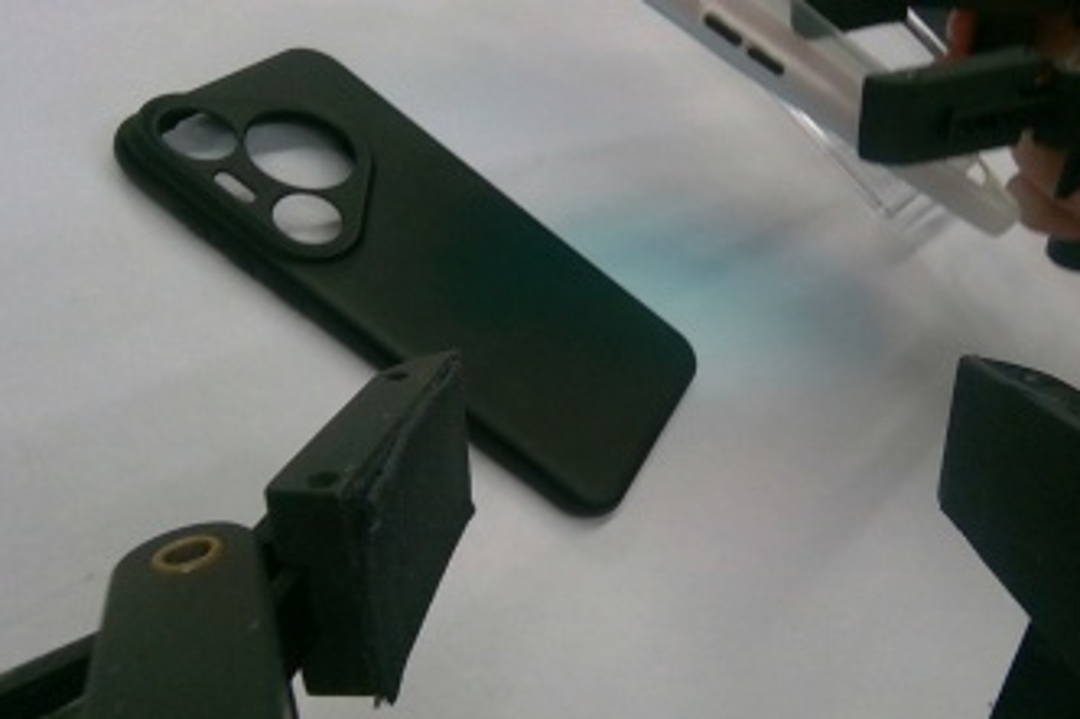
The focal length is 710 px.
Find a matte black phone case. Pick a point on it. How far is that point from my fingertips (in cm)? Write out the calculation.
Where the fingertips would meet: pixel (697, 403), depth ≈ 11.2 cm
Matte black phone case: pixel (444, 274), depth ≈ 20.4 cm
Ahead = object depth − fingertip depth = 20.4 − 11.2 = 9.2 cm
Right of the fingertips ≈ -6.5 cm
Down from the fingertips ≈ -3.5 cm
Distance = √(ahead² + right² + down²) = √(9.2² + (-6.5)² + (-3.5)²) = 11.8 cm
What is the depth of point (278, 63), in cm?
21.4
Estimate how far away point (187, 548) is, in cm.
6.5
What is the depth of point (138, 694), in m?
0.048
